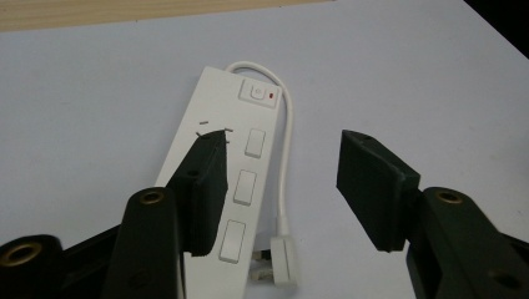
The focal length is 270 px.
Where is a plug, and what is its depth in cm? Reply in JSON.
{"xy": [281, 243], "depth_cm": 19.9}
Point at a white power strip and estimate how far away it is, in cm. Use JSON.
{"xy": [236, 102], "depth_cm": 26.3}
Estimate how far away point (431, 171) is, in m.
0.302
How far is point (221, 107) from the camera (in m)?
0.257
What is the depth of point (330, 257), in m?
0.234
